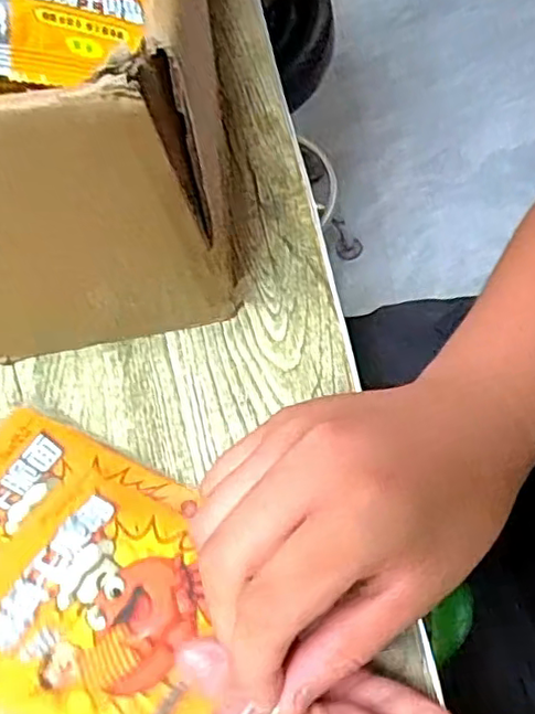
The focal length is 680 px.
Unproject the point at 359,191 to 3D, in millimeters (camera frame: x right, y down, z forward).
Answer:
(190, -309, 1315)

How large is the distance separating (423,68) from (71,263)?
1366 mm

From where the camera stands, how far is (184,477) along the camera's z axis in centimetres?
34.2

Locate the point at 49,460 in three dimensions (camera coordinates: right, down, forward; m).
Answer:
(-0.096, 0.050, 0.332)

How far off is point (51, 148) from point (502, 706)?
0.365 m

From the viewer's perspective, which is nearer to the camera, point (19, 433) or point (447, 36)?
point (19, 433)

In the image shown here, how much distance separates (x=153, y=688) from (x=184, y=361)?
174 millimetres

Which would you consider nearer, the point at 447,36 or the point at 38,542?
the point at 38,542

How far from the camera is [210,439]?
1.156 ft

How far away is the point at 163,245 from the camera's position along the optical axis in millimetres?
311

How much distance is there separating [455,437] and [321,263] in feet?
0.627

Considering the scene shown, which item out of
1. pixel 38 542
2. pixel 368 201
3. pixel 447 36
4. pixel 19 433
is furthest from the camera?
pixel 447 36

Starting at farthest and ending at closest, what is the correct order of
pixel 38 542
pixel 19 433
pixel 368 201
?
pixel 368 201 → pixel 19 433 → pixel 38 542

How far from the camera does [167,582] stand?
26.5cm

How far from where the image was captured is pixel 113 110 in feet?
0.780

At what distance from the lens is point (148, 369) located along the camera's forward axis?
37.4cm

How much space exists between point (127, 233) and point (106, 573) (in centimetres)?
13.7

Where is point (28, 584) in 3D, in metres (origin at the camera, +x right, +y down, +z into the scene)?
(-0.089, 0.090, 0.278)

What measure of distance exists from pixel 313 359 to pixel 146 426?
0.302 ft

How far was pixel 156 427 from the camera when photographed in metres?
0.359

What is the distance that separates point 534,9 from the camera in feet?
4.942

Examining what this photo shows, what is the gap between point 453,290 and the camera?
3.860 feet
